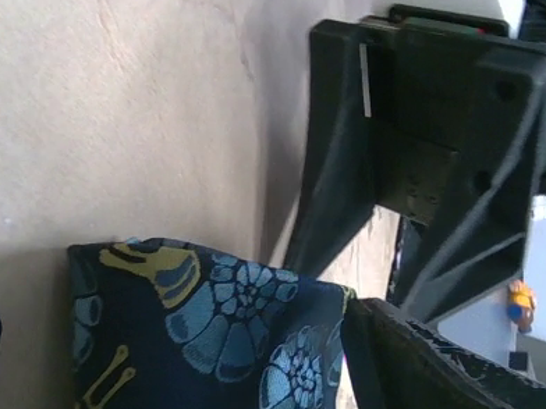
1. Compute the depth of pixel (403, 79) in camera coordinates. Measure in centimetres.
24.6 centimetres
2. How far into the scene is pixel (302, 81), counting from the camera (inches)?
13.1 inches
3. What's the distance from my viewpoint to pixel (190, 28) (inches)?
9.3 inches
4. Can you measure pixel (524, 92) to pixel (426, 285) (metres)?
0.077 metres
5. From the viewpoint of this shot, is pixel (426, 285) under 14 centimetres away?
no
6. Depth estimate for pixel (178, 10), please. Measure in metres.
0.230 metres
